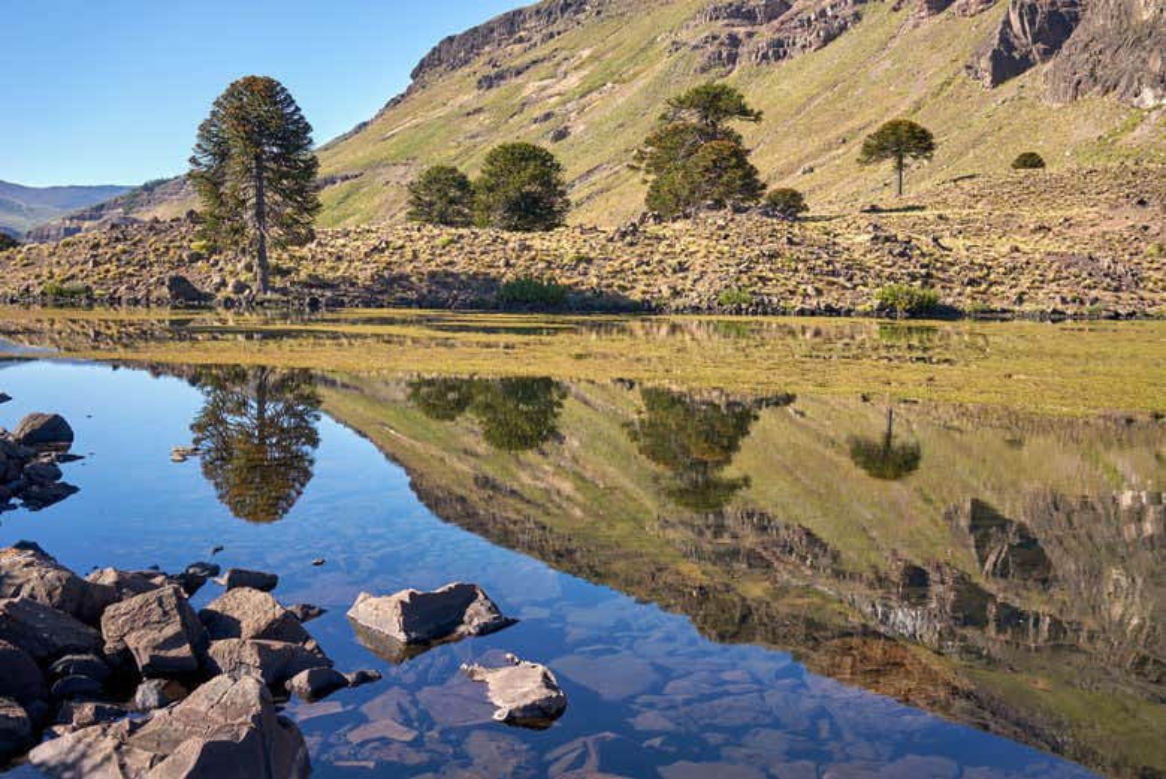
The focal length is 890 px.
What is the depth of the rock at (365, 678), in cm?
784.8
